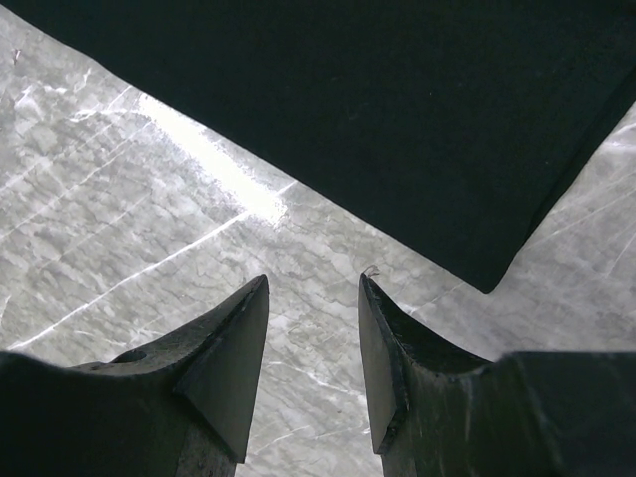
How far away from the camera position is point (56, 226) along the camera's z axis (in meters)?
0.285

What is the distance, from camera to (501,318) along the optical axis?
0.693ft

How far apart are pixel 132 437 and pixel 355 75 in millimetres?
194

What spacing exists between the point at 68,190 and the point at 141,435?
27.1 cm

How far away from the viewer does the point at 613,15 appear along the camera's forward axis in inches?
6.66

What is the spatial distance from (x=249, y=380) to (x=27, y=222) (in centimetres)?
26.7

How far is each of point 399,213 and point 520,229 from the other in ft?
0.201

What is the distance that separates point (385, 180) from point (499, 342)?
0.109m

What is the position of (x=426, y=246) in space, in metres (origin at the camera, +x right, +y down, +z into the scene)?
(0.058, 0.004, 0.211)

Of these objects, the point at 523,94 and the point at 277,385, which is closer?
the point at 523,94

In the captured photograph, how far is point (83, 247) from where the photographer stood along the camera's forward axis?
282 millimetres

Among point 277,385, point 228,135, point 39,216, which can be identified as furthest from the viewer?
point 39,216

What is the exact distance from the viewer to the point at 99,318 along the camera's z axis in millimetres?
290

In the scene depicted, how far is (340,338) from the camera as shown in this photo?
0.786 feet

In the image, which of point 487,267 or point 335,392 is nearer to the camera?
point 487,267

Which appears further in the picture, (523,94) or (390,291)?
(390,291)

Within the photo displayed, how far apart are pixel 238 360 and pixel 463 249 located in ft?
0.471

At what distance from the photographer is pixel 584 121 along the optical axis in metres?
0.179

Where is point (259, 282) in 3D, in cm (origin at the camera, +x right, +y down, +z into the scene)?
(-2.1, 1.6, 14.0)

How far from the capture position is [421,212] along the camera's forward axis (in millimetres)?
208

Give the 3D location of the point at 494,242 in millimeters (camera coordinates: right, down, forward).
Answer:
(91, 2, 200)

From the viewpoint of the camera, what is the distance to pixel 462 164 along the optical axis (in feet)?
0.651

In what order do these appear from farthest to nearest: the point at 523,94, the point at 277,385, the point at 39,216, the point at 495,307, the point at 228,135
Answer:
1. the point at 39,216
2. the point at 277,385
3. the point at 228,135
4. the point at 495,307
5. the point at 523,94
